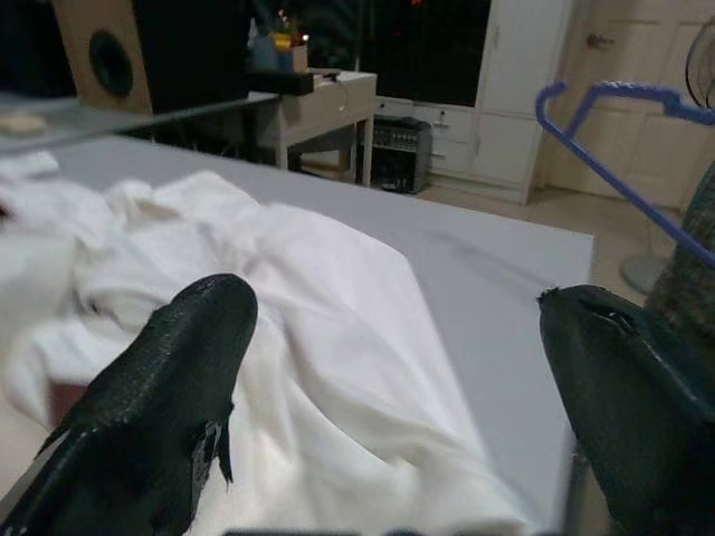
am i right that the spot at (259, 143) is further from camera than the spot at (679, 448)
Yes
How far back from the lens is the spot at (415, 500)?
0.152 metres
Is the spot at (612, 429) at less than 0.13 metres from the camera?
Yes
